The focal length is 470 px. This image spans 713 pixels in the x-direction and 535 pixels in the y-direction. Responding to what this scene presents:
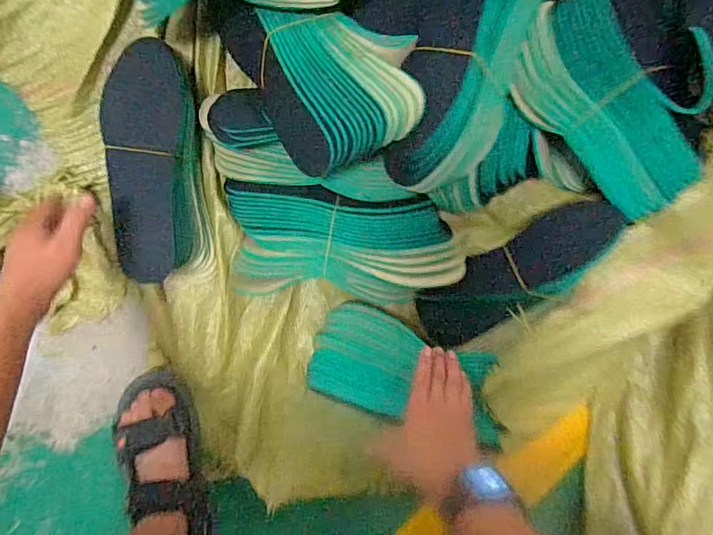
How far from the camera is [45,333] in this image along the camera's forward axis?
0.648 metres

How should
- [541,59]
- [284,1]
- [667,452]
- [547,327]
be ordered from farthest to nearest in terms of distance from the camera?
[667,452]
[547,327]
[541,59]
[284,1]

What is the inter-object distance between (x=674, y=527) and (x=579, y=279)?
350mm

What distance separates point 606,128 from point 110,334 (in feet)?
2.274

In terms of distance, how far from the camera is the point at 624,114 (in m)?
0.529

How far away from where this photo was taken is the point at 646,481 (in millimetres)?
681

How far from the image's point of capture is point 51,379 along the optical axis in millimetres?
670

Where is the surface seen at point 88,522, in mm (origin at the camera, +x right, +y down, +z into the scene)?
(-399, 379, 708)

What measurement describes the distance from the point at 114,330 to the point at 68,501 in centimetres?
27.3

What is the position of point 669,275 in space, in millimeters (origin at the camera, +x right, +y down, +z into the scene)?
(378, 8, 590)

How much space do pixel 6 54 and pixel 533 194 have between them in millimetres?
728

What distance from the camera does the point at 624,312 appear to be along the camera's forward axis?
60.6 cm

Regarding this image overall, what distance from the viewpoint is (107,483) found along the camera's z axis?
70.8 cm

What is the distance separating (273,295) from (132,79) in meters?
0.324

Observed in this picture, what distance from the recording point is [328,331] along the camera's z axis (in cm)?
66.3

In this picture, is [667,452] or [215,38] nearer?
[215,38]

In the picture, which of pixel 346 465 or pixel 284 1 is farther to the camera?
pixel 346 465

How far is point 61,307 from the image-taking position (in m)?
0.639

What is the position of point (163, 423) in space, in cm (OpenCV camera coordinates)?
(-26.6, 21.4, 65.1)

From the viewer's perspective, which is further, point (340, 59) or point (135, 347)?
point (135, 347)

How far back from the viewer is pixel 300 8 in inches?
19.32

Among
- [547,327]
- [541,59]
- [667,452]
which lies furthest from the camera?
[667,452]

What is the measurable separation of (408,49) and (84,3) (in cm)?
43.5
